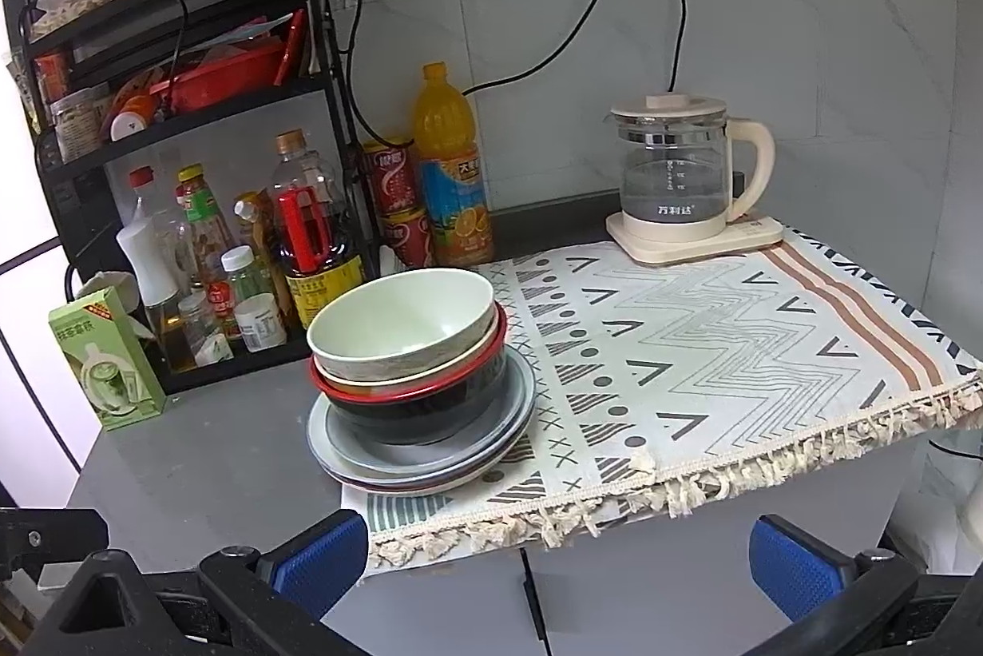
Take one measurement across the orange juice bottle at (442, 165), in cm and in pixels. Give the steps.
Physical size ≈ 8.0 cm
Edge pixels: (419, 169), (480, 159)
Apparent size = √((480 − 419)² + (169 − 159)²) = 62 px
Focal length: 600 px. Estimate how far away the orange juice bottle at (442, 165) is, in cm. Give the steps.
Distance = focal length × physical size ÷ apparent size = 600 × 8.0 ÷ 62 = 77.4 cm
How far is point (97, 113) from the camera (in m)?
0.527
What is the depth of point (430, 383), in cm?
41.1
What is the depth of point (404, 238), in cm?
77.1
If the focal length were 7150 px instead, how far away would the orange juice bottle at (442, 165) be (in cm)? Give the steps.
Distance = focal length × physical size ÷ apparent size = 7150 × 8.0 ÷ 62 = 922.6 cm
